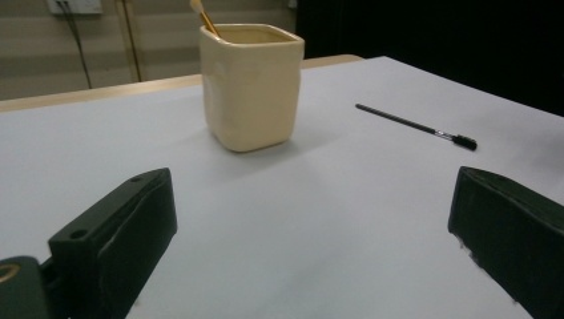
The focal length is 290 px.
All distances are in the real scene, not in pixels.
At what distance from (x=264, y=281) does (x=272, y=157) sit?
0.460 feet

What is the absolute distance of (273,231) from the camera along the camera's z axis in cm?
22.0

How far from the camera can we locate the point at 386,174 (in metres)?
0.292

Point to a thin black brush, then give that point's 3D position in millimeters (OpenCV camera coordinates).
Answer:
(415, 126), at (177, -44, 384)

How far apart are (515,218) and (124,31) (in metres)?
1.495

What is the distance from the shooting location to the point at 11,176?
9.69 inches

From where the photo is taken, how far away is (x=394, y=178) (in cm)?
28.9

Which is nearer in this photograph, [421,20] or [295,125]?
[295,125]

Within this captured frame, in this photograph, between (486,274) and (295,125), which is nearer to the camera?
(486,274)

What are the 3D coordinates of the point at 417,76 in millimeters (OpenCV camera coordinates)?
(265, -164, 567)

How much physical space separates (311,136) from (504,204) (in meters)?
0.277

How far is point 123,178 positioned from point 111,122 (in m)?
0.109

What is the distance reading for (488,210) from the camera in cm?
7.6

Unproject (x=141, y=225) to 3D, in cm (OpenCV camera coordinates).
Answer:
(-3.5, 1.6, 7.1)

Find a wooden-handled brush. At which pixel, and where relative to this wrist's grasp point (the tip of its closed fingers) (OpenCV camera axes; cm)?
[202, 17], offset (-8.5, -14.1, 15.7)

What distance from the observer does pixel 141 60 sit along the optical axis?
4.416ft

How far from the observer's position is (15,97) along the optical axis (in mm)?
1100

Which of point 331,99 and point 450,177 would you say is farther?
point 331,99

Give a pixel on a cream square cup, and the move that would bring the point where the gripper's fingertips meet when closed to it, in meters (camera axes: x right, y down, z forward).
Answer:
(250,87), offset (-0.038, -0.071, 0.140)

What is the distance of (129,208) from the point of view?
66 millimetres
